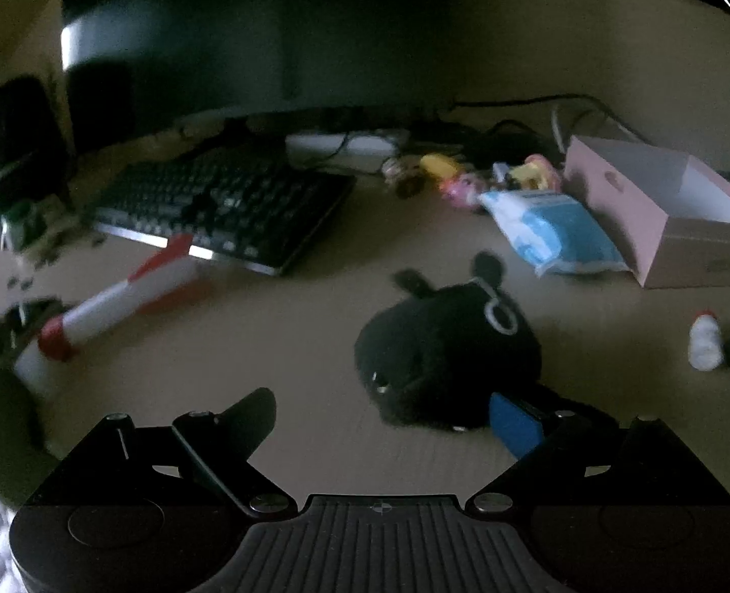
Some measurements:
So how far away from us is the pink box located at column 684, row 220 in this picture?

20.7 centimetres

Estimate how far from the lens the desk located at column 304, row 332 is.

25.1 centimetres

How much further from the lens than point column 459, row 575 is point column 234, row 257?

26.0 centimetres

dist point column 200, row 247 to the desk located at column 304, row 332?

14.5 centimetres

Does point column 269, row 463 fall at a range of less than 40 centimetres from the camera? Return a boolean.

True

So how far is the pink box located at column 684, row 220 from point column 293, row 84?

42.8 centimetres

